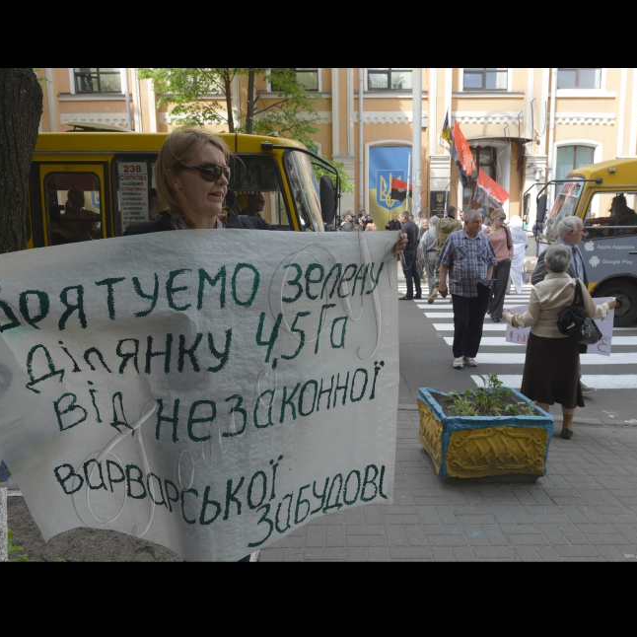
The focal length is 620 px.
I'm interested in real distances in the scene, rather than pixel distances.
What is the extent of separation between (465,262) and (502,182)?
1768 centimetres

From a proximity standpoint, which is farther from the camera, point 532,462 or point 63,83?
point 63,83

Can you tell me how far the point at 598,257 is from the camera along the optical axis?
1061cm

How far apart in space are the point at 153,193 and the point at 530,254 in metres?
16.8

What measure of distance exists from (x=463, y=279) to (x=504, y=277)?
3563 millimetres

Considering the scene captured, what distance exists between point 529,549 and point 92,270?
290cm

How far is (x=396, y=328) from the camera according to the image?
2557mm

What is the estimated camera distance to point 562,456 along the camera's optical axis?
512cm

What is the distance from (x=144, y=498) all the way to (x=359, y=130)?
22.8 meters

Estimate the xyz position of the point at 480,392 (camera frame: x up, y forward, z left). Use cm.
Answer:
(-56, 469, -122)

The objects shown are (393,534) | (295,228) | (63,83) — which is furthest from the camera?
(63,83)

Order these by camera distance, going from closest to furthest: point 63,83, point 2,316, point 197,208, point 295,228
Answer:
point 2,316 < point 197,208 < point 295,228 < point 63,83

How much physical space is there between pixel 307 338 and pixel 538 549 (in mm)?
2202

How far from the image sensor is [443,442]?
14.3ft

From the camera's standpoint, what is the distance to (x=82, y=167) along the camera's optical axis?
7.17m

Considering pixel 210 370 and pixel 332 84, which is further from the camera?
pixel 332 84

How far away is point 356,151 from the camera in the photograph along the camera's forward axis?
2361 centimetres

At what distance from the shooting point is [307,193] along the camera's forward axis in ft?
23.8

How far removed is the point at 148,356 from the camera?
2072 mm

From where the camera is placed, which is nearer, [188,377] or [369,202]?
[188,377]

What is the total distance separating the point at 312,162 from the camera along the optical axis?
818cm

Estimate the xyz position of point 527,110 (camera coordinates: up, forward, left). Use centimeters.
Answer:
(768, 2308, -772)

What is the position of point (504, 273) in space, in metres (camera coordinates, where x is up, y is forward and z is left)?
(0.76, 10.60, -3.16)
